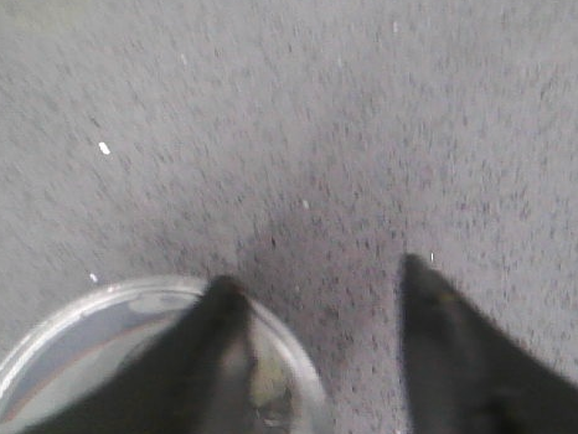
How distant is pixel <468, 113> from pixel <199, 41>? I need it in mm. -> approx. 175mm
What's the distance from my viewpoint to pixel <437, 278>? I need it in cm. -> approx. 10.6cm
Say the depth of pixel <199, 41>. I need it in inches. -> approx. 15.2in
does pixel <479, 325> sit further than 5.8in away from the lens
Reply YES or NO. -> NO
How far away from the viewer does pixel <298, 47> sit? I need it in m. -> approx. 0.380m
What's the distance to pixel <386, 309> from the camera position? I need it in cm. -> approx. 33.6cm
